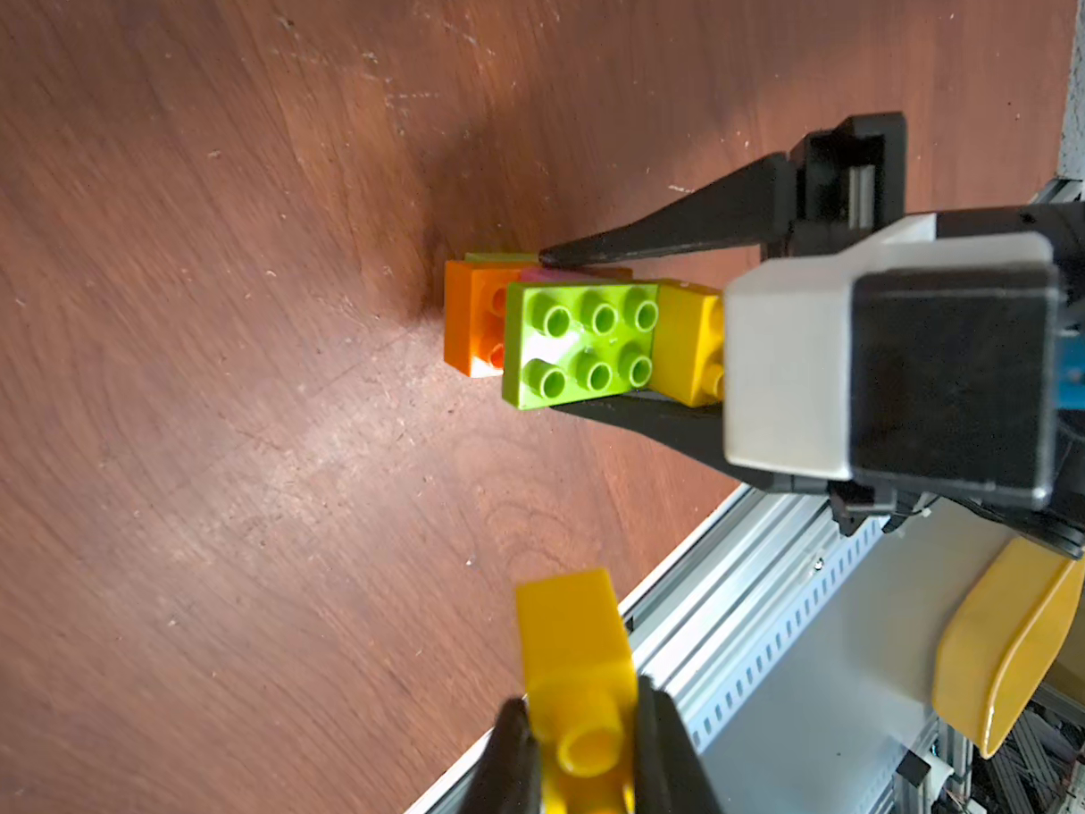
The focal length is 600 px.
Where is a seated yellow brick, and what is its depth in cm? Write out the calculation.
Pixel: (580, 677)
Opposite edges: (529, 719), (636, 703)
Span in the image = √((636 − 529)² + (719 − 703)²) = 108 px
True span ≈ 1.5 cm
Distance from the camera = focal length × true span ÷ span in the image = 600 × 1.5 ÷ 108 = 8.3 cm
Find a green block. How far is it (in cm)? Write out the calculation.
Pixel: (580, 331)
Opposite edges: (580, 282), (580, 399)
Span in the image = 399 − 282 = 117 px
True span ≈ 3.2 cm
Distance from the camera = focal length × true span ÷ span in the image = 600 × 3.2 ÷ 117 = 16.4 cm
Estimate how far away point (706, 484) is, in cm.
33.9
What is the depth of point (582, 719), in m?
0.082
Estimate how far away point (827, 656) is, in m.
0.482
